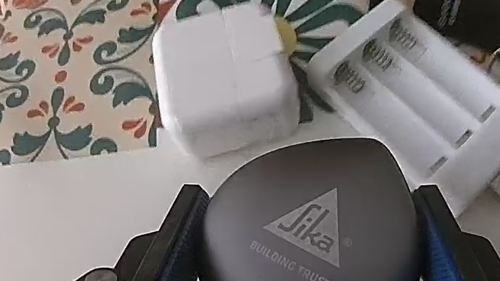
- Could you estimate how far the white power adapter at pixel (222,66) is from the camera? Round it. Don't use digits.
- fourteen centimetres
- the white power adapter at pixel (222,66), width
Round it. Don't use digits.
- four centimetres
